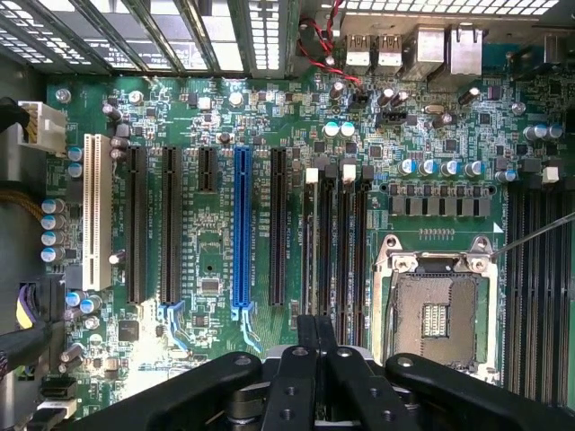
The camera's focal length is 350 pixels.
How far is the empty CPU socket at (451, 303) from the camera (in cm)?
21.8
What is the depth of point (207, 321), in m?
0.208
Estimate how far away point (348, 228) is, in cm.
20.8
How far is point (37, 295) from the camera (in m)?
0.181
